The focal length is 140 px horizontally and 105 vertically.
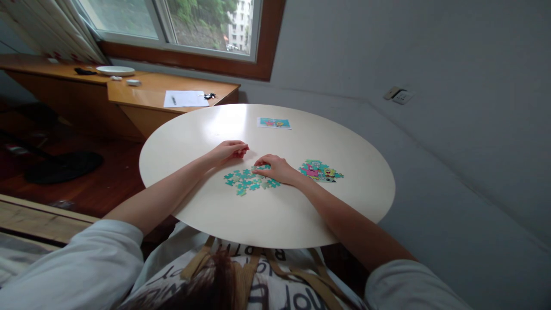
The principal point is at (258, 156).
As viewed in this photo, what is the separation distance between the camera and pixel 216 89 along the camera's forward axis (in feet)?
3.072

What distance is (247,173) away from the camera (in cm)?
35.3

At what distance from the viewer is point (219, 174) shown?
0.340 m

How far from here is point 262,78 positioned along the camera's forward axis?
1.136 metres

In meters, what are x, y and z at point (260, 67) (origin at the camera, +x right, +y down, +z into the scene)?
(0.013, -0.914, 1.061)

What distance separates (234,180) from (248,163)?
7.8 centimetres

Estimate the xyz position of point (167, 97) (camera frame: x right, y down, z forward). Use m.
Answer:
(-0.491, -0.422, 0.741)

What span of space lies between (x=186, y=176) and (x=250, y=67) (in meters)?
1.245

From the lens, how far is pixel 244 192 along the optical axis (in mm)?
307

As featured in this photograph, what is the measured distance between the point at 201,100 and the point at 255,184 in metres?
0.735

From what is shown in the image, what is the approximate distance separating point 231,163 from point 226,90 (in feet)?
2.783

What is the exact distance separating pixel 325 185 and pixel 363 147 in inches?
13.96

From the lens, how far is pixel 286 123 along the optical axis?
60.5 centimetres

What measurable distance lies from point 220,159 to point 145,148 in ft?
0.818

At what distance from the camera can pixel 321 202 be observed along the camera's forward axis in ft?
0.862

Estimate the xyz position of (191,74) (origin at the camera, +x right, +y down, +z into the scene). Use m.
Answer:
(-0.538, -0.870, 1.096)

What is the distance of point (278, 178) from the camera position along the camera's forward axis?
1.021ft

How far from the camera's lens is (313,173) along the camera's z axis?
37.7 centimetres
